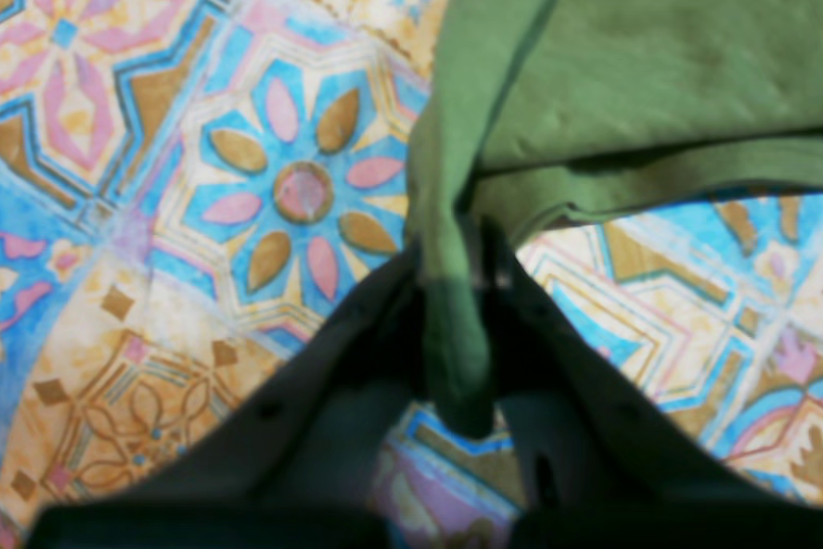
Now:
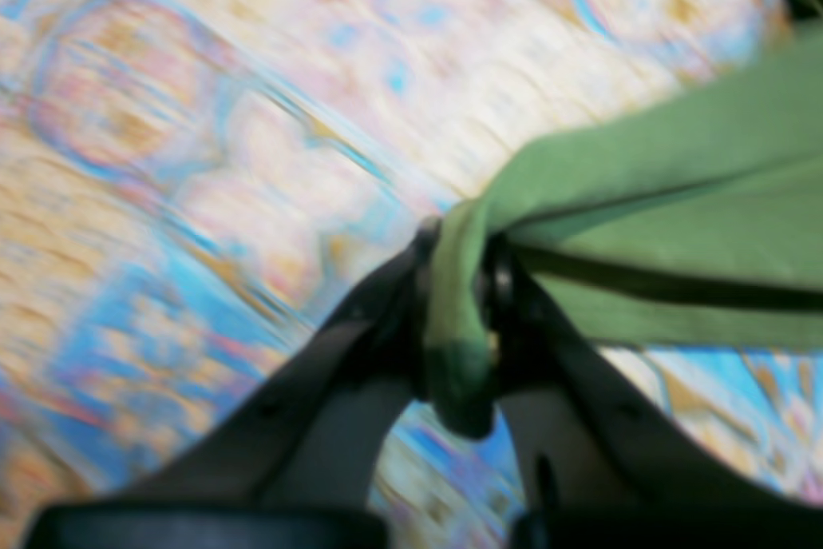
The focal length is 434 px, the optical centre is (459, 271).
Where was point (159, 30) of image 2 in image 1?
out of view
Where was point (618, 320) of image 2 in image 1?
[533, 149]
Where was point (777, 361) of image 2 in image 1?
[751, 193]
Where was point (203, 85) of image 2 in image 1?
out of view
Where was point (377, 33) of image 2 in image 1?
out of view
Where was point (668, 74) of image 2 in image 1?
out of view
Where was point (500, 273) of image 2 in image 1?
on the gripper
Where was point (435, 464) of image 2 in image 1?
hidden
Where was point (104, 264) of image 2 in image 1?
out of view
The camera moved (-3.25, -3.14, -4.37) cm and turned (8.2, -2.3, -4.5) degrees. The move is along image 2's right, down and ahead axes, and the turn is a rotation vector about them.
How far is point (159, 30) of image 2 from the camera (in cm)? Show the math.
In image 1: out of view, so can't triangulate
Estimated depth: about 19.9 cm
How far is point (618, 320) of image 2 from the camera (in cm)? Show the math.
In image 1: (533, 149)
Lens distortion: small
Corrected for the turn = (533, 149) rotated by (-8.2, 2.3, 4.5) degrees = (555, 220)
Parallax in y = 220 - 320 = -100 px
Pixels from centre = 220 - 271 = -51 px
Depth = (focal length * move down - pixels from centre * move ahead) / parallax = (434 * (-3.14) - (-51) * (-4.37)) / (-100) = (-1362.76 - 222.87) / (-100) = -1585.63 / (-100) = 15.9 cm
